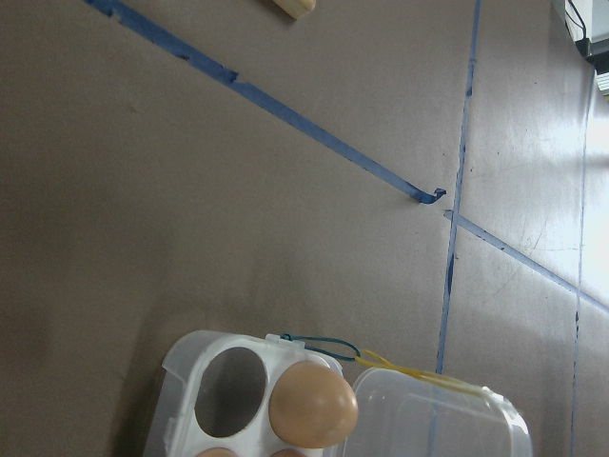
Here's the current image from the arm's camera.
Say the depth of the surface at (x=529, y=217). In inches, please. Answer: 22.4 inches from the camera.
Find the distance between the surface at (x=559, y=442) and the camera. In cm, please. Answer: Depth: 62.7 centimeters.
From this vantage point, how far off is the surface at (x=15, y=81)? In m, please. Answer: Approximately 0.181 meters.
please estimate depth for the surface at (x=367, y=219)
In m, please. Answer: It's about 0.339 meters away.
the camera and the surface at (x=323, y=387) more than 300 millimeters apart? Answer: no
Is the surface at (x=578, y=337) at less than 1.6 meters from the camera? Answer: yes
